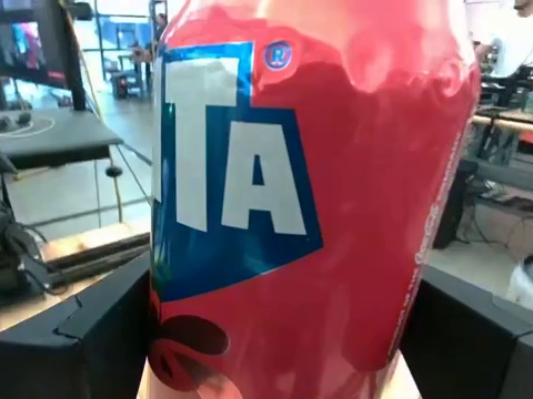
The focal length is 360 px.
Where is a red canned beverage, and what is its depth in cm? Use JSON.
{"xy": [315, 92], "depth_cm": 5.4}
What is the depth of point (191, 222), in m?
0.066
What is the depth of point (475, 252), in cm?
234.4
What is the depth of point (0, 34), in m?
1.046
